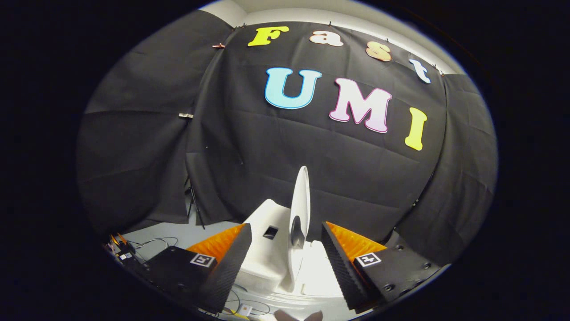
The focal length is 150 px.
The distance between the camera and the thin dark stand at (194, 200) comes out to 883mm.
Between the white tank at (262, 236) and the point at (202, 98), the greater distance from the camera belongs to the point at (202, 98).
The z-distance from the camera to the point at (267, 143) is 811mm.
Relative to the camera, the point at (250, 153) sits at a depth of 838mm.
